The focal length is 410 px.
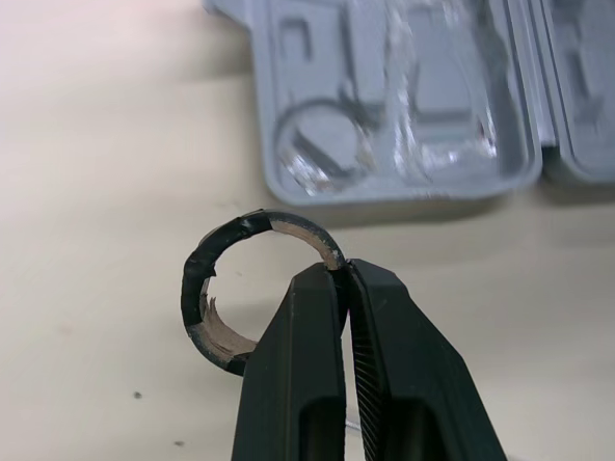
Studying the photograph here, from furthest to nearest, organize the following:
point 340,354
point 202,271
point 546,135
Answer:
point 546,135 > point 202,271 > point 340,354

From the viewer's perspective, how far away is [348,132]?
0.591 feet

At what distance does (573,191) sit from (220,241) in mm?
179

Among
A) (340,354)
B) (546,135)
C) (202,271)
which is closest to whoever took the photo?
(340,354)

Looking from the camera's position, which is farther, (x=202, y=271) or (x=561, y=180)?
(x=561, y=180)

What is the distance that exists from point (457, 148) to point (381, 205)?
4.3 cm

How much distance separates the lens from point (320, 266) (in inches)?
3.80

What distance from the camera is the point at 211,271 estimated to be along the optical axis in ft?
0.31

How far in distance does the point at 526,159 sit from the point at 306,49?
0.11 metres

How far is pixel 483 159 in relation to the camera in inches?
7.33

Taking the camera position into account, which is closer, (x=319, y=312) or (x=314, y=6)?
(x=319, y=312)

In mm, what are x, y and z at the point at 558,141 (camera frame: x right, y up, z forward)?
(109, 39, 176)

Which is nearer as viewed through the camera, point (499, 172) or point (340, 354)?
point (340, 354)

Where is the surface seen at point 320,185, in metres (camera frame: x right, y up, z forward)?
(0.005, 0.019, 0.172)

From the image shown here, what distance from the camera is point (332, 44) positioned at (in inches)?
7.35

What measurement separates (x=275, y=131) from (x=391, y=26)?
0.08 meters

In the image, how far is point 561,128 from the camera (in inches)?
6.99

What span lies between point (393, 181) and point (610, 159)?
4.05 inches

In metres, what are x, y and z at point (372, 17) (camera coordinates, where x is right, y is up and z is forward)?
(0.030, 0.099, 0.190)

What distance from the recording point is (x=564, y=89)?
0.18 metres

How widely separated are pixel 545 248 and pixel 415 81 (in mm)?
99

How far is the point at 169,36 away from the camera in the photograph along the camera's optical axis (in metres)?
0.19

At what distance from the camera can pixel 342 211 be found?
18.5cm
